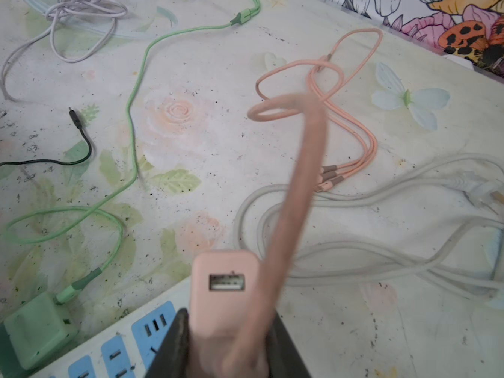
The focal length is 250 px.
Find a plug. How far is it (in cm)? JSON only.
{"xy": [37, 329], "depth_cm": 19.5}
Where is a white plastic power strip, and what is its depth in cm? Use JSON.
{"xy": [92, 367], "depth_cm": 18.4}
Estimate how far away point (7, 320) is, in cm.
19.7
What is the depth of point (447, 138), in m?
0.320
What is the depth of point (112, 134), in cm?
30.3
